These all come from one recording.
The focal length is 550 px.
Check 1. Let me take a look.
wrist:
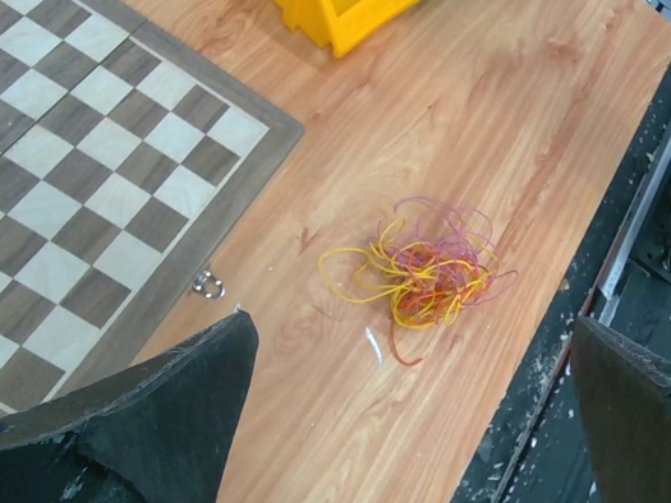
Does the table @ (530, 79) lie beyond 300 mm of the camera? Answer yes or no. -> Yes
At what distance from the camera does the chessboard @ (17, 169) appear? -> 391 mm
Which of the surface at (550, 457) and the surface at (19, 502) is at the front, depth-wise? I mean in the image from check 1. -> The surface at (19, 502)
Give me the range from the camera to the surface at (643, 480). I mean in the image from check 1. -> 94 mm
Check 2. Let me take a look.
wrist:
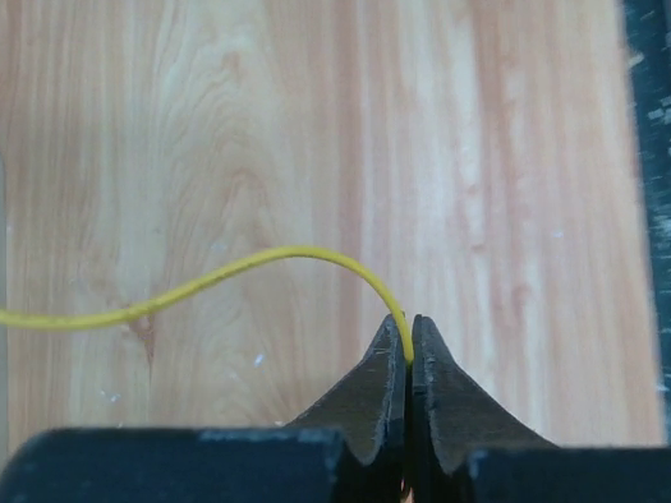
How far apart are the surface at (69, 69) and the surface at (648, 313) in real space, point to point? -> 252 mm
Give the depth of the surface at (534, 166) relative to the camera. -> 225 mm
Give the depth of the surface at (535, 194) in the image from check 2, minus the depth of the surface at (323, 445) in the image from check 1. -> -173 mm
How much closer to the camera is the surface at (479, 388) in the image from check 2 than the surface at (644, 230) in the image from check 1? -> 416 mm
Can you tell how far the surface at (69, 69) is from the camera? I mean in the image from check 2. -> 232 mm
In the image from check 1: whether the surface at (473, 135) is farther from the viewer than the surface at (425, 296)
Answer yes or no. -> Yes
